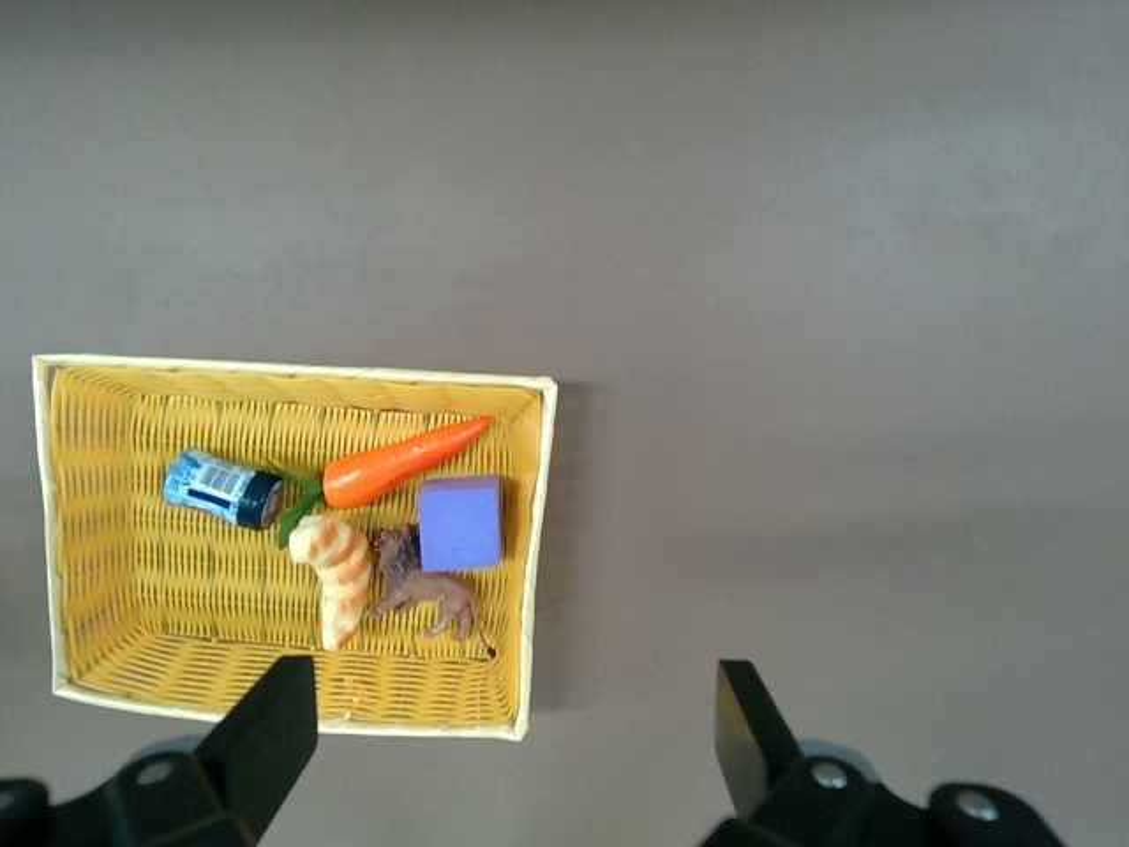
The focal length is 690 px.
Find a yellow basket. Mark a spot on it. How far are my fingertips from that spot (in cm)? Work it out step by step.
Where the fingertips would meet: at (524, 674), depth ≈ 16.4 cm
Yellow basket: at (106, 662), depth ≈ 57.2 cm
Forward = object depth − fingertip depth = 57.2 − 16.4 = 40.8 cm
Right of the fingertips ≈ -38.0 cm
Down from the fingertips ≈ 14.0 cm
Straight-line distance = √(forward² + right² + down²) = √(40.8² + (-38.0)² + 14.0²) = 57.5 cm
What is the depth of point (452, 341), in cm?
56.3
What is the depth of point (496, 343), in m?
0.562
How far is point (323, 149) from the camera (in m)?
0.542
